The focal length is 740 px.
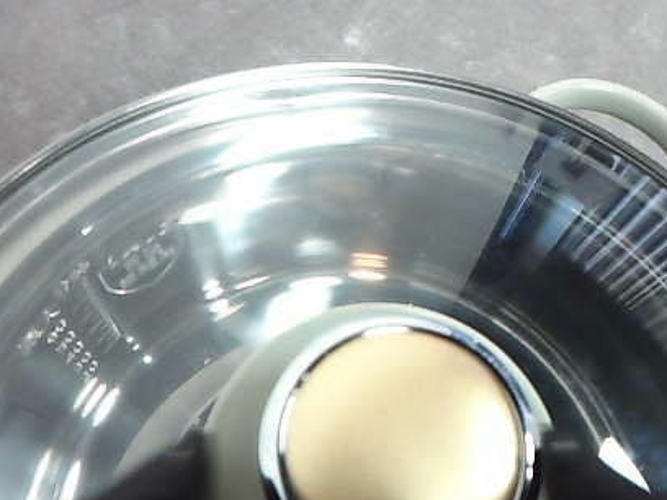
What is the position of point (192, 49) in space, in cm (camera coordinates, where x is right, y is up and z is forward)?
(-7.3, 10.3, 39.7)

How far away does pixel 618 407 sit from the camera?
24.0 centimetres

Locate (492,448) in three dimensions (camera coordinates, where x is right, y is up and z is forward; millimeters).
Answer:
(27, -33, 121)

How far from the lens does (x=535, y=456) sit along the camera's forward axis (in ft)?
0.40

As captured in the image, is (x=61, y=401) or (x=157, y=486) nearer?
(x=157, y=486)

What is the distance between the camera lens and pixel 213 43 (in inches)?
15.75

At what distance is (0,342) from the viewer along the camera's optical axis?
0.19 m

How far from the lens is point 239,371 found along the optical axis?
0.15m

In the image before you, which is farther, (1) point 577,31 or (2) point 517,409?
(1) point 577,31

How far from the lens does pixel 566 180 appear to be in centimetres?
22.2

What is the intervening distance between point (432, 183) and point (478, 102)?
28 millimetres

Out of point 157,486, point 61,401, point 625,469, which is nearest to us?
point 157,486

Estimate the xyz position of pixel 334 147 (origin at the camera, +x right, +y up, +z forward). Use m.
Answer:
(0.000, 0.030, 0.225)

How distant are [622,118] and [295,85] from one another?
113 millimetres

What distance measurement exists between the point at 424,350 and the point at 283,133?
11.0 cm

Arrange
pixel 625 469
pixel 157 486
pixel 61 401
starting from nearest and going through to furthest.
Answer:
pixel 157 486, pixel 61 401, pixel 625 469

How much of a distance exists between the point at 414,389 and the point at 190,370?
0.13 m

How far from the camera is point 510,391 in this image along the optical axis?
127mm

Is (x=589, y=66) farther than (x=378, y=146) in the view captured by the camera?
Yes

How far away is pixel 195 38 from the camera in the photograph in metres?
0.40

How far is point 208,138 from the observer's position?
21.5cm

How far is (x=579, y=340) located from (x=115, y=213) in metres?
0.15

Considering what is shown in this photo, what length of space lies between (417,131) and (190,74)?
0.655 ft
